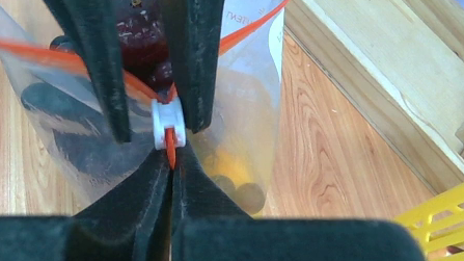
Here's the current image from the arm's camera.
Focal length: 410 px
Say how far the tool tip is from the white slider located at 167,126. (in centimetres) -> 2.2
